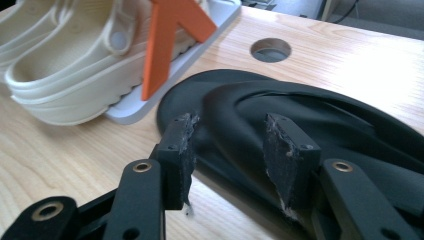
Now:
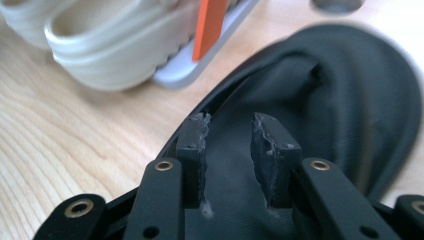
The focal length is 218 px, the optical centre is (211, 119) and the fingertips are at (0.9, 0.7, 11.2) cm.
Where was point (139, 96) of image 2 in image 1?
[93, 130]
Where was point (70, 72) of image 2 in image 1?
[28, 110]
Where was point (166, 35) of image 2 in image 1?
[117, 78]
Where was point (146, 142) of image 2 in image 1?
[93, 172]
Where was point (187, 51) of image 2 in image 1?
[138, 91]
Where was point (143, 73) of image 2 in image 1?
[97, 110]
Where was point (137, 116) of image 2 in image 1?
[89, 148]
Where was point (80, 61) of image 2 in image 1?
[36, 102]
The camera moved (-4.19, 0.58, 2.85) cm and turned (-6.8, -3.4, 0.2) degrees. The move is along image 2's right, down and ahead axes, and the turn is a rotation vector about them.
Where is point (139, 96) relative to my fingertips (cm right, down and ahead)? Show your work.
Same point in image 1: (93, 130)
Lens distortion: small
Without the rotation = (93, 130) rotated by (6.8, 3.4, -0.2) degrees = (109, 105)
Parallax in x = 109 − 139 = -30 px
Pixels from centre = 109 − 211 = -102 px
Depth = (focal length × move right − pixels from centre × move ahead) / parallax = (218 × (-4.19) − (-102) × 2.85) / (-30) = (-913.42 − (-290.7)) / (-30) = -622.72 / (-30) = 20.8 cm
Right of the camera = (x − centre x) × depth / focal length = (139 − 211) × 20.8 / 218 = -6.9 cm
Down from the camera = (y − centre y) × depth / focal length = (96 − 119) × 20.8 / 218 = -2.2 cm
Offset = (right, down, depth) − fingertips = (-6.9, -2.2, 20.8) − (0.9, 0.7, 11.2) = (-7.8, -2.9, 9.6) cm
Between the fingers? no
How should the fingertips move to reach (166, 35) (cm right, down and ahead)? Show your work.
Same point in image 1: (117, 78)
Lens distortion: small
Without the rotation = (117, 78) rotated by (6.8, 3.4, -0.2) degrees = (129, 52)
Parallax in x = 129 − 166 = -37 px
Pixels from centre = 129 − 211 = -82 px
Depth = (focal length × move right − pixels from centre × move ahead) / parallax = (218 × (-4.19) − (-82) × 2.85) / (-37) = (-913.42 − (-233.7)) / (-37) = -679.72 / (-37) = 18.4 cm
Right of the camera = (x − centre x) × depth / focal length = (166 − 211) × 18.4 / 218 = -3.8 cm
Down from the camera = (y − centre y) × depth / focal length = (35 − 119) × 18.4 / 218 = -7.1 cm
Offset = (right, down, depth) − fingertips = (-3.8, -7.1, 18.4) − (0.9, 0.7, 11.2) = (-4.7, -7.8, 7.2) cm
Between the fingers? no
